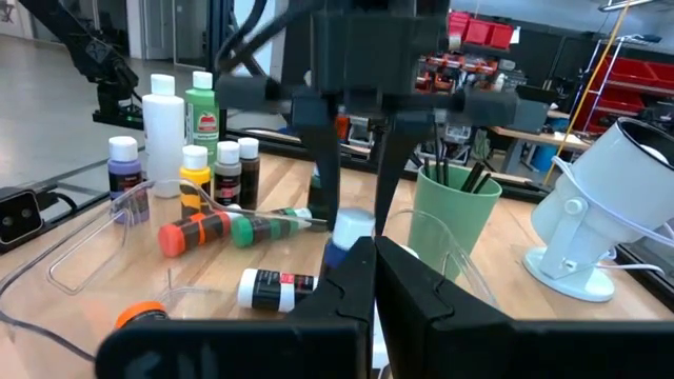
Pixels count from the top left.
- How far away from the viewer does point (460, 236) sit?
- Close to 34.8 centimeters.
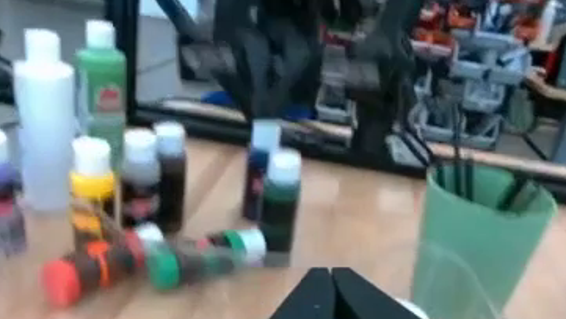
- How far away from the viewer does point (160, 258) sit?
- Close to 38.8 centimeters.
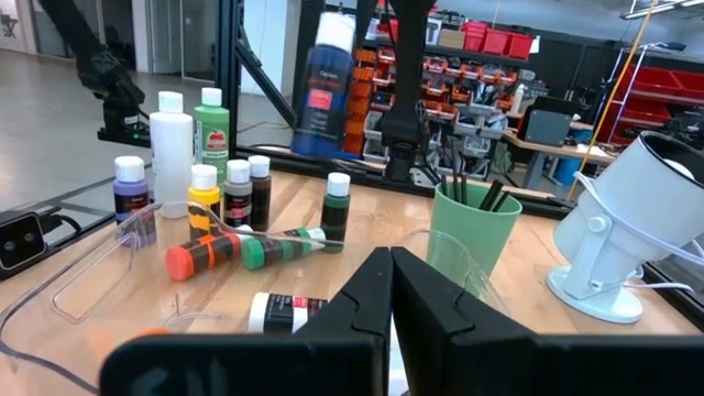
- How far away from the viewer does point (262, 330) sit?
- Close to 29.0 centimeters.
